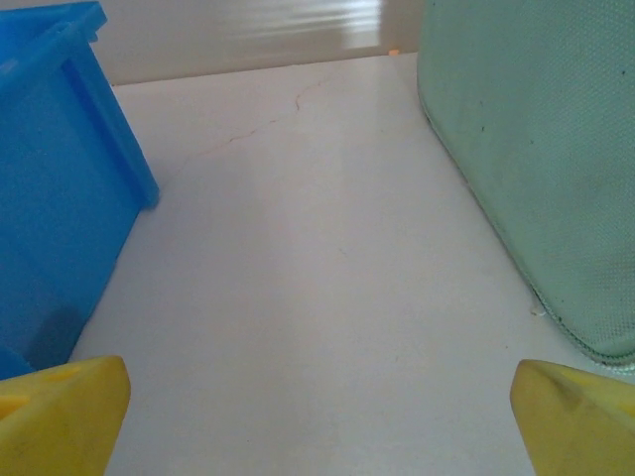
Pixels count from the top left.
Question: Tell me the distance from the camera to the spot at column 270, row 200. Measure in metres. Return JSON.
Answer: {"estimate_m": 0.254}

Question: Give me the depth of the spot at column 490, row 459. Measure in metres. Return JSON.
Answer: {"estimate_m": 0.146}

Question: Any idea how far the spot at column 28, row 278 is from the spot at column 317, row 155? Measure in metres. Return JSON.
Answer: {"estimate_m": 0.187}

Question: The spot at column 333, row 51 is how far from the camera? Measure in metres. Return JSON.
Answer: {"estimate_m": 0.415}

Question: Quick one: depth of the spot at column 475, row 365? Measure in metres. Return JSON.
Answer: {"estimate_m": 0.170}

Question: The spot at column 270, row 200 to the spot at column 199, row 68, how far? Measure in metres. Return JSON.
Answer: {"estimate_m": 0.252}

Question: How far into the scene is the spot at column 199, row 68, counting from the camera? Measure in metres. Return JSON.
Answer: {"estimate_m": 0.423}

